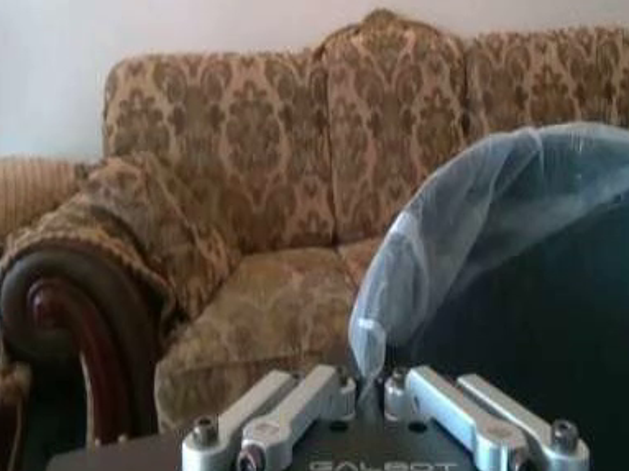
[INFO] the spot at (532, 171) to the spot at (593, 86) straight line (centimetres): 197
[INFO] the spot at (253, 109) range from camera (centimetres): 180
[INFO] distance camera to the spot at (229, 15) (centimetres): 203
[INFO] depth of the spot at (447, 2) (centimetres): 215
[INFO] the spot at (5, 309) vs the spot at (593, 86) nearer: spot at (5, 309)
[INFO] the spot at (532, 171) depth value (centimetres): 26
